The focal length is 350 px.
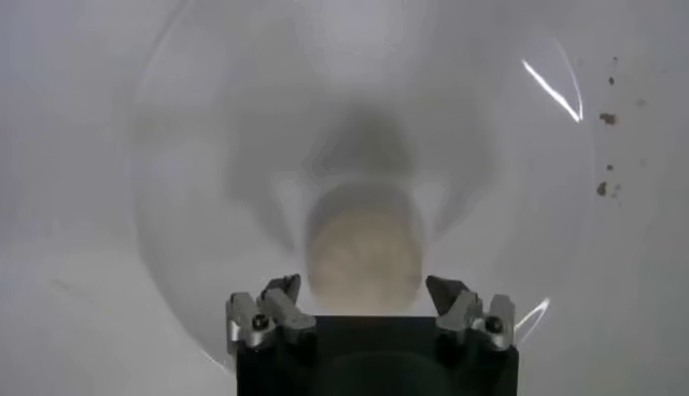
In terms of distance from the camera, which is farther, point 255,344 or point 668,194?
point 668,194

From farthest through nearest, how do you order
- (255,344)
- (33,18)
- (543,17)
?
(543,17)
(33,18)
(255,344)

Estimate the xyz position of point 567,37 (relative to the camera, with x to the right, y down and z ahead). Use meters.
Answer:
(0.170, -0.126, 0.271)

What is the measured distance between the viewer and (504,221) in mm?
265

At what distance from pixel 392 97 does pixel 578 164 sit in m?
0.156

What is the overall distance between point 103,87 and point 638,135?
0.402 meters

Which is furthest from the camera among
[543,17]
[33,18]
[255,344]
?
[543,17]

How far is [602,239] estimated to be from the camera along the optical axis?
0.931ft

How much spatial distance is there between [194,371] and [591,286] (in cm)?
31.4

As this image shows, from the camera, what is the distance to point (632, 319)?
0.291 m

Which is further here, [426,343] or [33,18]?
[33,18]

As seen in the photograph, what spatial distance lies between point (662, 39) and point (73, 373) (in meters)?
0.505

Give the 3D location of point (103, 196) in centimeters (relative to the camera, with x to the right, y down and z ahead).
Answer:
(-16.6, -0.2, 23.7)

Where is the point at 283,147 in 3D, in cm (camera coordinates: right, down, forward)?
(-4.5, -3.6, 24.4)

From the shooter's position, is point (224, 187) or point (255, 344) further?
point (224, 187)

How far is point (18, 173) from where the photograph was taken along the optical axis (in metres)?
0.230

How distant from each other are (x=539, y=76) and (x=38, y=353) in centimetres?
39.5

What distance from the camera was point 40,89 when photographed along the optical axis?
0.229m

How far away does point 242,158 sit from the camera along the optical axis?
24.0cm

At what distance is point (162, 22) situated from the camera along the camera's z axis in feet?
0.774

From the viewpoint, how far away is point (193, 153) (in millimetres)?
231

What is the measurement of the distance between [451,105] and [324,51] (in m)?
0.098

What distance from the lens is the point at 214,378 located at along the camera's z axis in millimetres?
252
